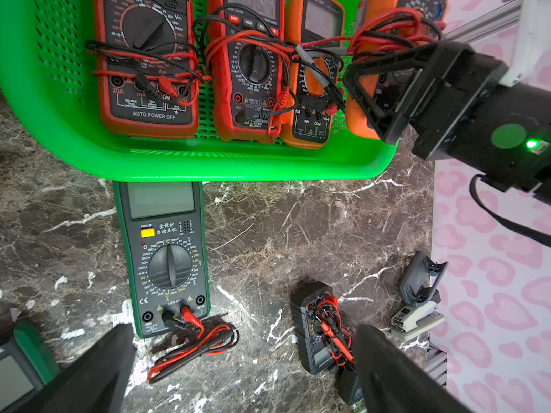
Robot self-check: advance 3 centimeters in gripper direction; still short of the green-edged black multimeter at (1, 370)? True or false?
true
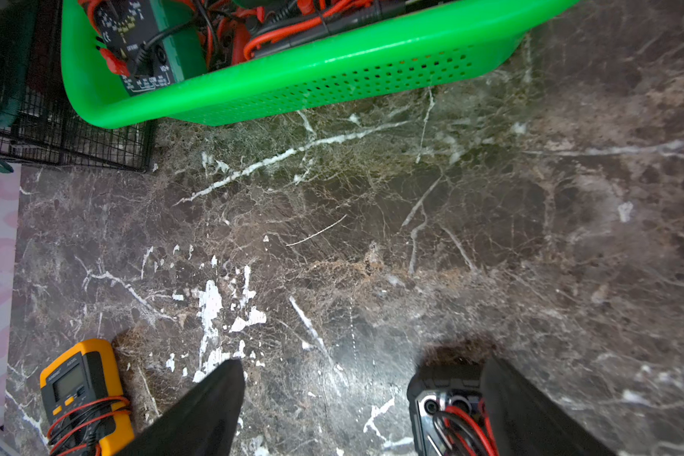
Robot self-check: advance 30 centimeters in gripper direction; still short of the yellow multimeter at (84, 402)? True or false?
false
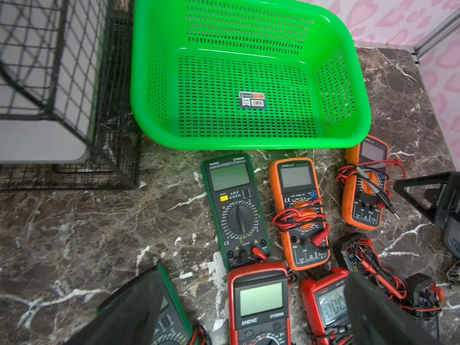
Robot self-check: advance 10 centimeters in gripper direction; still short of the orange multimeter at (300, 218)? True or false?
true
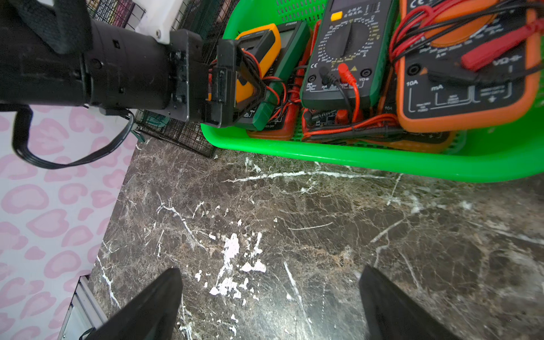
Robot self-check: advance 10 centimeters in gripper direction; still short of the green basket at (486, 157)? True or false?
false
